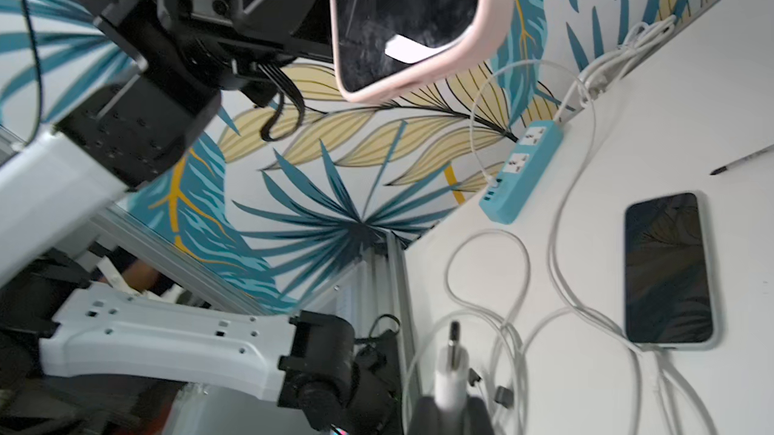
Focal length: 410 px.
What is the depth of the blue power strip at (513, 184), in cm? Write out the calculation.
Physical size ≈ 16.4 cm
Endpoints: (491, 220), (553, 121)
Size in the image = √((553 − 491)² + (220 − 121)²) = 117 px
Distance from the camera = focal length × physical size / size in the image = 410 × 16.4 / 117 = 57.5 cm
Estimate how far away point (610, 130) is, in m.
0.555
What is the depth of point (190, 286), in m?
0.703
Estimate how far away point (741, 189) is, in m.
0.389
